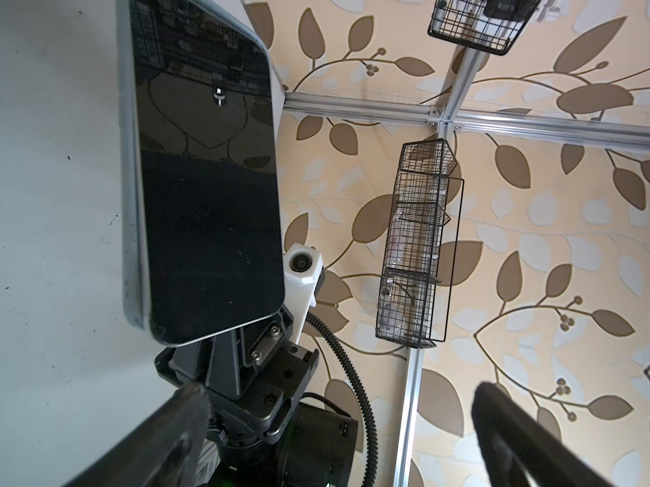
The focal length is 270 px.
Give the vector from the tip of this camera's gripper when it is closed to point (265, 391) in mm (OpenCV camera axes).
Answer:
(-42, 34, 76)

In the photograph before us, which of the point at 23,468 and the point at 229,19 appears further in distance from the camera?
the point at 23,468

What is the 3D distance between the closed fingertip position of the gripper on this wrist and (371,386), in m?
0.590

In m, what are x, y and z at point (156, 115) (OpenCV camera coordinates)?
(-0.069, -0.050, 0.117)

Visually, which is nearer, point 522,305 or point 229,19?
point 229,19

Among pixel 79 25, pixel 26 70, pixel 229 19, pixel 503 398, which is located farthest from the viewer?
pixel 79 25

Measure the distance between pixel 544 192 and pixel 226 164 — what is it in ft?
2.441

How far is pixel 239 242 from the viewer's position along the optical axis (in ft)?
0.467

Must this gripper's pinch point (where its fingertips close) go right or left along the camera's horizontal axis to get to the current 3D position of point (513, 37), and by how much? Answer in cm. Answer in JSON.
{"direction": "right", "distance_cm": 18.8}

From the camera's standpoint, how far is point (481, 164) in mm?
645

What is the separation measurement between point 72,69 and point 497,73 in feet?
2.142

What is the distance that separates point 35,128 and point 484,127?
2.525ft

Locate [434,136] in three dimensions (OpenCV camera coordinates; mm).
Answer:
(284, -257, 681)

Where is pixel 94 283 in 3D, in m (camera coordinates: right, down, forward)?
(-0.244, 0.040, 0.305)

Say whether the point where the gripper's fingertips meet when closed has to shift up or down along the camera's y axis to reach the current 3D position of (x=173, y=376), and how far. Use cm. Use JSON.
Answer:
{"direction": "down", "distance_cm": 2.2}

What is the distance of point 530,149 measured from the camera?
2.074ft

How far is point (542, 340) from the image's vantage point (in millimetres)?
564

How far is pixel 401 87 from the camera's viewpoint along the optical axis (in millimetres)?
619

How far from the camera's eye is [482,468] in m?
0.546

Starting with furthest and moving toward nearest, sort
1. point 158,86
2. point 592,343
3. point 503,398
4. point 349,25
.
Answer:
1. point 592,343
2. point 349,25
3. point 158,86
4. point 503,398

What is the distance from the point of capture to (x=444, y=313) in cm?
60.1

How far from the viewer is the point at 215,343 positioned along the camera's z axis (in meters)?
0.158

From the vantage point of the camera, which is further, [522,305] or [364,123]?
[364,123]

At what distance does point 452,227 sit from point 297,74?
19.91 inches

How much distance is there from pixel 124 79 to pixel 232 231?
0.069 m

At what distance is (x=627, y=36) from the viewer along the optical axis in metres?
0.404

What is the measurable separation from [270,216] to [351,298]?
526 mm
